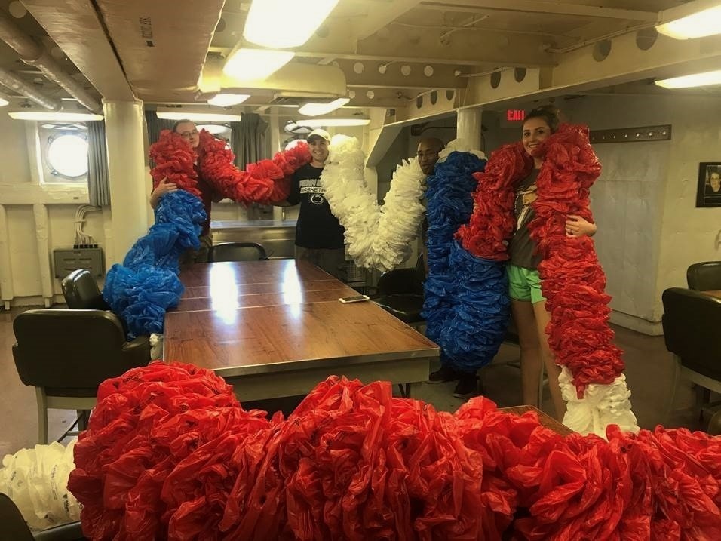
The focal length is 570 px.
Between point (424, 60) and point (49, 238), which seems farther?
point (49, 238)

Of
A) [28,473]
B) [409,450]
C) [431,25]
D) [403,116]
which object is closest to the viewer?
[409,450]

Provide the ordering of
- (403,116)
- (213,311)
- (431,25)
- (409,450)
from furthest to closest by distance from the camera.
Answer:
1. (403,116)
2. (431,25)
3. (213,311)
4. (409,450)

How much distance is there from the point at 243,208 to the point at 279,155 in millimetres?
3369

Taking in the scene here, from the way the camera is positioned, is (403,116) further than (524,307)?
Yes

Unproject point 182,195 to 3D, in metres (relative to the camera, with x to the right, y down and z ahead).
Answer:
(-1.07, -0.45, 3.41)

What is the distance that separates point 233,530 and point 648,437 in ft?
2.38

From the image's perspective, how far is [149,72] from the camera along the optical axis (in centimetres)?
244

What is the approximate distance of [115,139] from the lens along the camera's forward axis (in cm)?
341

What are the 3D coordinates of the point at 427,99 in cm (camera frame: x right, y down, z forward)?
(62, -157, 523)

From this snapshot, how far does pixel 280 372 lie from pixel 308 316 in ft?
2.16

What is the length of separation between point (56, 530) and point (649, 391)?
3.78 metres

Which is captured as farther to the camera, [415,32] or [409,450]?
[415,32]

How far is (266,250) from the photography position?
20.6ft

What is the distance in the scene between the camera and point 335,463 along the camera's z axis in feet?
2.84

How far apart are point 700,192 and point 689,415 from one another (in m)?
2.70

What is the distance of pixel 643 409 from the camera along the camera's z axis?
3539 millimetres

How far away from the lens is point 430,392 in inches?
147

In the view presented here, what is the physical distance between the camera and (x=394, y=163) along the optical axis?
739cm

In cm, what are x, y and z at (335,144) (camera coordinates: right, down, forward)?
(-18, -91, 411)

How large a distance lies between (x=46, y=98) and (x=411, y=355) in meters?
4.41

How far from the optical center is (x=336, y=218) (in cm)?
425

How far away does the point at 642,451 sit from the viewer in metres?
0.91
